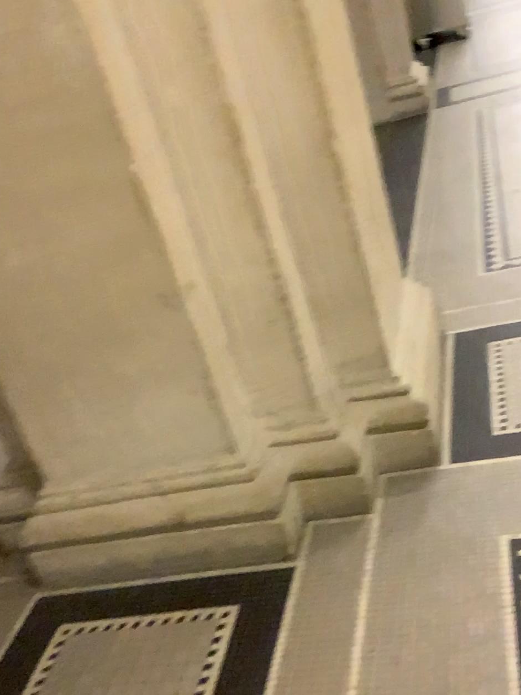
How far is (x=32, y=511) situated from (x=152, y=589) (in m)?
0.41

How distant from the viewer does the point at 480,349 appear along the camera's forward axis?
9.45 ft

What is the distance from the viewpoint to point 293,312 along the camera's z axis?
2.20m

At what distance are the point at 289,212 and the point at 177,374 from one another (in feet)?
1.60

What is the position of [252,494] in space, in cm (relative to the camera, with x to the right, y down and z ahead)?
(-2, 36, 216)

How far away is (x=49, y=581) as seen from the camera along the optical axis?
2370mm

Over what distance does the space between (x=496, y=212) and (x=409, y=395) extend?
1893mm

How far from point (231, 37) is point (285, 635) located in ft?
4.37

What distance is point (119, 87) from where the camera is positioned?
6.20 feet

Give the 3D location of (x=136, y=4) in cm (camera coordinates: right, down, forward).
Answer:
(-26, -71, 188)

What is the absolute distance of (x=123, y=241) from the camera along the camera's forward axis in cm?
197

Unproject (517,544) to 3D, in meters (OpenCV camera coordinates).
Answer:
(0.60, 0.46, 1.98)

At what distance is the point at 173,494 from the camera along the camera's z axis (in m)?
2.21

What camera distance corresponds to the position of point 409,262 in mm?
3782

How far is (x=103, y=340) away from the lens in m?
2.09

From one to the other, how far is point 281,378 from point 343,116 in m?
0.66

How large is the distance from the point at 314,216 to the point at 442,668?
3.65 feet

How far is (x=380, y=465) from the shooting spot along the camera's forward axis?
2.38 metres
